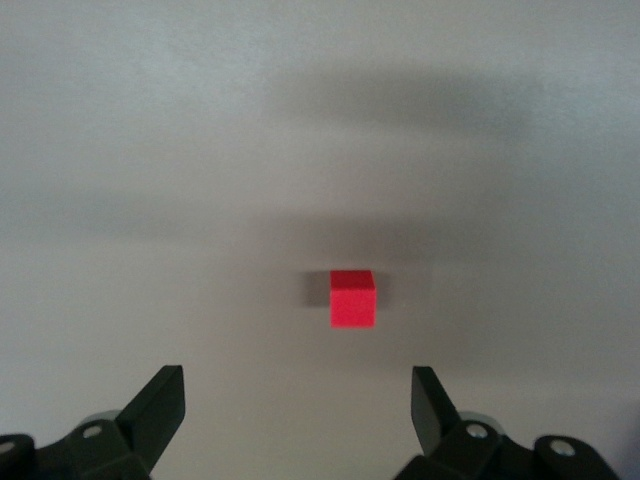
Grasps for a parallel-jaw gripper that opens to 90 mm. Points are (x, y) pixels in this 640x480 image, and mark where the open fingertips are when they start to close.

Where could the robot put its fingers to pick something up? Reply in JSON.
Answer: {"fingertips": [[316, 290], [384, 288]]}

